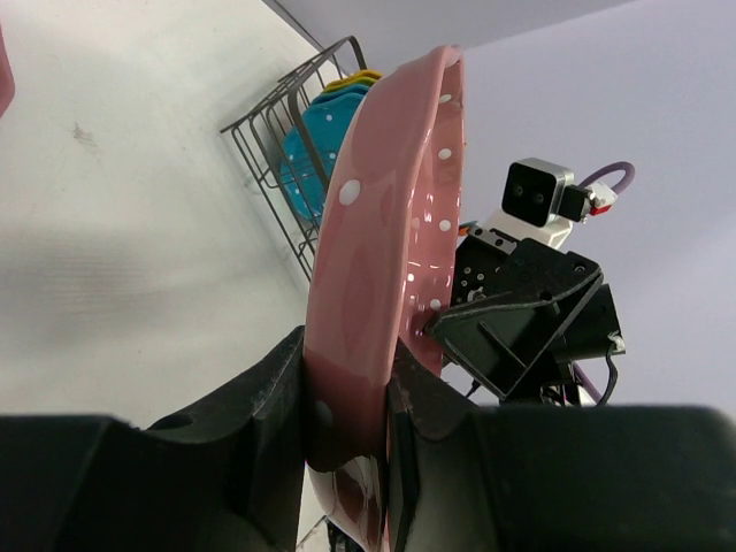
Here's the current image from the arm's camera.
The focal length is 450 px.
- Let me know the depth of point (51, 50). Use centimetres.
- 31.8 centimetres
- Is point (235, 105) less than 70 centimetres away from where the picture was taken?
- Yes
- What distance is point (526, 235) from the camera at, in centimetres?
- 32.8 centimetres
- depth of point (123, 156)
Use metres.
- 0.365 metres
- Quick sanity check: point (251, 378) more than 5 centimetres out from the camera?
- Yes
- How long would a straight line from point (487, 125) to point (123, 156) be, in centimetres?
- 70.5 centimetres
